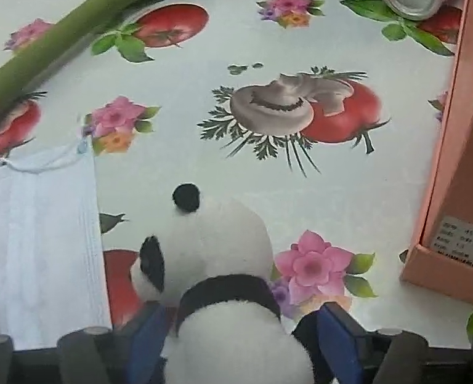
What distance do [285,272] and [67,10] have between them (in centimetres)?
35.7

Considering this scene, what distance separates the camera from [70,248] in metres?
0.255

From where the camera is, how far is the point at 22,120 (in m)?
0.329

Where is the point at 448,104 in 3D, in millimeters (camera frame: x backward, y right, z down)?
(-292, 148, -62)

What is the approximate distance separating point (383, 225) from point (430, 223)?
2.45 inches

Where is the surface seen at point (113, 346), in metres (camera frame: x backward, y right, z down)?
(-0.094, -0.027, 0.034)

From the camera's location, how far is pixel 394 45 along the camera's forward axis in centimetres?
34.7

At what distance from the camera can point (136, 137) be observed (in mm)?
307

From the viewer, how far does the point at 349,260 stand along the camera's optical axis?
0.770 ft

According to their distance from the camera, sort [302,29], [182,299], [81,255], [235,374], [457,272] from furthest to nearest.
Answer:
[302,29] → [81,255] → [457,272] → [182,299] → [235,374]

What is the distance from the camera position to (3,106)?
0.334 meters

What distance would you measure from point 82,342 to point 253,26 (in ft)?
1.088

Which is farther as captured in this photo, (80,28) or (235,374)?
(80,28)

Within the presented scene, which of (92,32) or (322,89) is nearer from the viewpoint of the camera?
(322,89)

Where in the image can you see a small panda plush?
[229, 252]

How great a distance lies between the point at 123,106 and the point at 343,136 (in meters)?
0.159

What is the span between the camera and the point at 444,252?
0.623 ft

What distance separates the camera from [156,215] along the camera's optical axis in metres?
0.266
